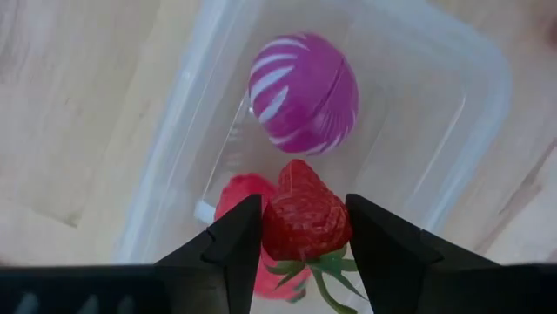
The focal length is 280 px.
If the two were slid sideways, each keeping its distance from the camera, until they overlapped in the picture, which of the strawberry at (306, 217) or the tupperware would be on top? the strawberry
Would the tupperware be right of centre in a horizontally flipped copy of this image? no
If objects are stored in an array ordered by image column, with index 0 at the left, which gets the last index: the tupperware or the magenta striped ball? the tupperware
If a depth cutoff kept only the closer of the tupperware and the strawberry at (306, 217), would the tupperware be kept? no
